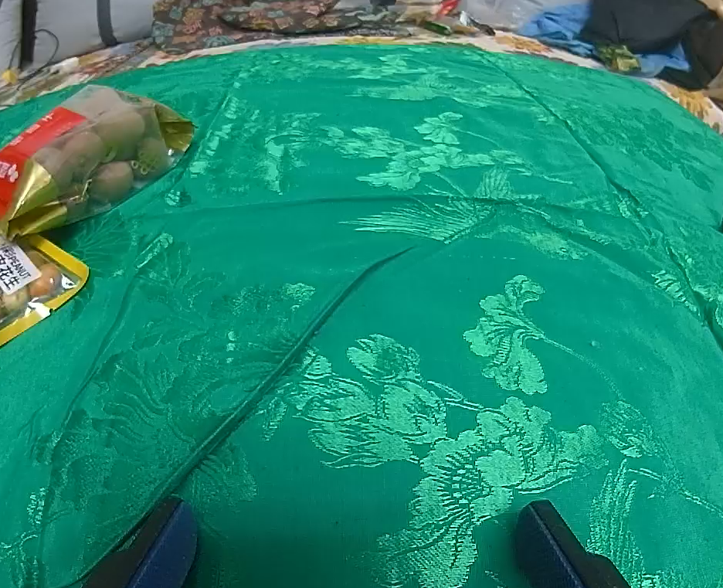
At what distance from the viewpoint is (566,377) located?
0.14m

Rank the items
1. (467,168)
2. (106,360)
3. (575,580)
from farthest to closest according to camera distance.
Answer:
1. (467,168)
2. (106,360)
3. (575,580)

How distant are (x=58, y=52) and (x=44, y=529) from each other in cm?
136.0

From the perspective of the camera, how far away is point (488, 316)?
0.17m

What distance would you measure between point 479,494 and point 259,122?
266mm

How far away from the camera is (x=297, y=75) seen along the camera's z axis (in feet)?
1.26

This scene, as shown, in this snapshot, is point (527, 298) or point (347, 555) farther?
point (527, 298)

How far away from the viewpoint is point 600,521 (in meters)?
0.11

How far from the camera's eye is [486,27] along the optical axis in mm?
957

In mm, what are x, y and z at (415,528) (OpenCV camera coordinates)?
(14, 58, 109)

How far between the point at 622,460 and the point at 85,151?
25.7cm

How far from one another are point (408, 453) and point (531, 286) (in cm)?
8.8

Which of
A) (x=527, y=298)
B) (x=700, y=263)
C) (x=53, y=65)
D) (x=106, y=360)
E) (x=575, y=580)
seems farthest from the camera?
(x=53, y=65)

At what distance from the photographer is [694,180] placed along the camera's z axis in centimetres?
27.6

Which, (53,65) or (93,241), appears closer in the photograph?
(93,241)

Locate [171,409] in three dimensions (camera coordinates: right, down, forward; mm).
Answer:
(-58, 34, 135)

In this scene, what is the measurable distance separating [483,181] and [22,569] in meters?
0.25

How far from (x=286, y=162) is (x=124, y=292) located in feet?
0.38

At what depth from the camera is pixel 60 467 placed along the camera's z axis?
0.388 feet

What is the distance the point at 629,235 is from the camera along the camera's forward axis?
21.0 cm

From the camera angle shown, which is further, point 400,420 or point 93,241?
point 93,241

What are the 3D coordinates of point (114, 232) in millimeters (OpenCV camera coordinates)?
(-118, -34, 209)

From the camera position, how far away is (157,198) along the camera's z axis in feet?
0.75
